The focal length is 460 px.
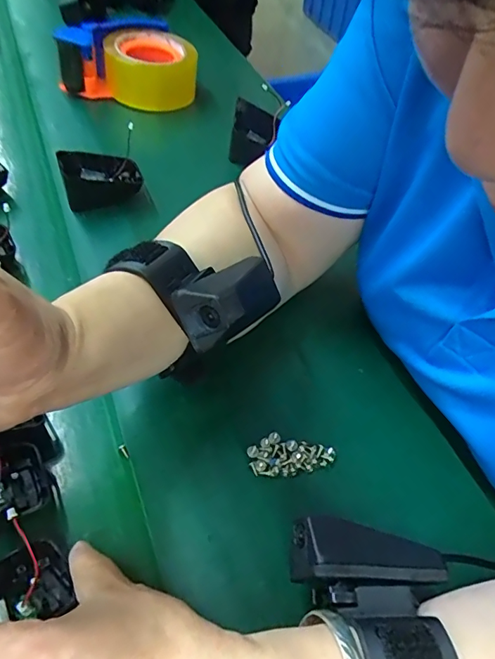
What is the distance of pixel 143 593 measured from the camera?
0.627ft

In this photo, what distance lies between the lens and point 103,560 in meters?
0.222

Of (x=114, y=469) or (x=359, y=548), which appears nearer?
(x=359, y=548)

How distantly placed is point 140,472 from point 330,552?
0.127 meters

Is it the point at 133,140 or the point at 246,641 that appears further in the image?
the point at 133,140

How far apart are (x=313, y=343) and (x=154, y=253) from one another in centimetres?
15.4

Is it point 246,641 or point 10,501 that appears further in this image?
point 10,501

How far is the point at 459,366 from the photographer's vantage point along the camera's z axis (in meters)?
0.269

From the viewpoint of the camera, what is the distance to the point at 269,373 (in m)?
0.329

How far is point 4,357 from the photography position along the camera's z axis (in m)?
0.159

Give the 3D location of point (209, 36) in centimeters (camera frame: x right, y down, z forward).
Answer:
(-7.4, -57.6, 91.1)

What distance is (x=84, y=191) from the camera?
1.295 feet

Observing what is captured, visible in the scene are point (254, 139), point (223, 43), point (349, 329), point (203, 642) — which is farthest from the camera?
point (223, 43)

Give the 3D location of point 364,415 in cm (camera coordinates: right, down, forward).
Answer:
(8.0, 5.9, 31.8)

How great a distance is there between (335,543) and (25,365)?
0.154m

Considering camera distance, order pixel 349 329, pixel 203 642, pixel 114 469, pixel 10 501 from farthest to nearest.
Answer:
pixel 349 329 > pixel 114 469 > pixel 10 501 > pixel 203 642

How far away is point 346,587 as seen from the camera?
20.3 centimetres

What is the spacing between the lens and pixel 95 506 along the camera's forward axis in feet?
0.887

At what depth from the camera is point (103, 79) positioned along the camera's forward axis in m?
0.574

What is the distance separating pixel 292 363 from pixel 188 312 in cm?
13.8

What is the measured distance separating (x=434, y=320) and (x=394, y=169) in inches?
3.48

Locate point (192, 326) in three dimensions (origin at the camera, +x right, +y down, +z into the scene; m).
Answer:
(-0.026, -0.002, 0.220)
